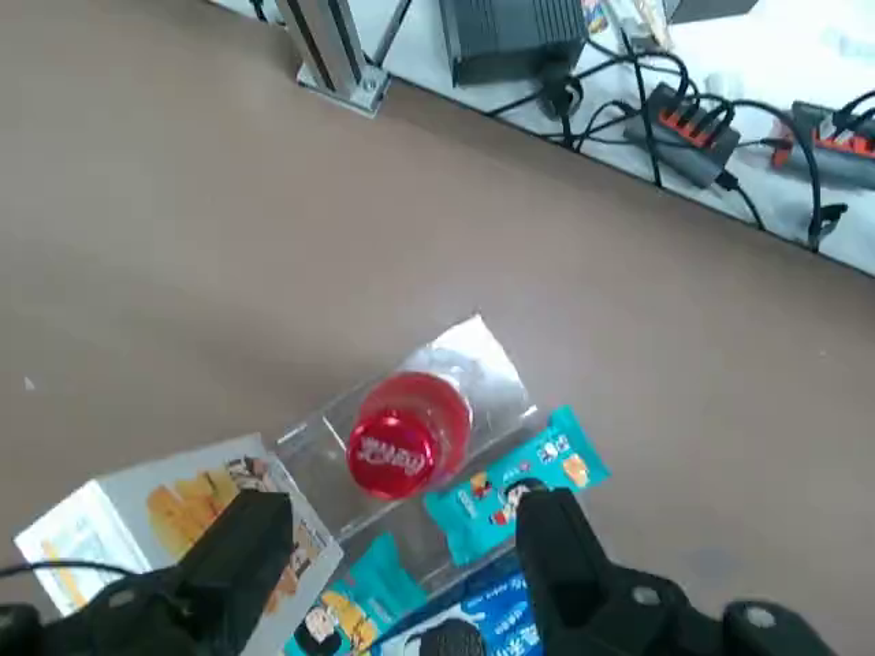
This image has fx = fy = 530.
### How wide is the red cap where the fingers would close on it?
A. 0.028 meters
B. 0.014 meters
A. 0.028 meters

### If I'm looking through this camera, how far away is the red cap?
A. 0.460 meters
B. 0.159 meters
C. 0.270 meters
B. 0.159 meters

